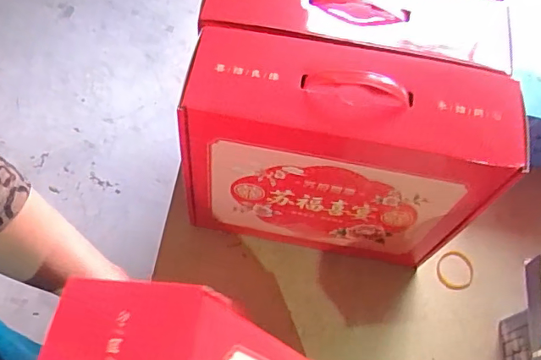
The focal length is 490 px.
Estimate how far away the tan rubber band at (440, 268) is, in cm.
70.9
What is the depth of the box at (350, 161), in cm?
60.4
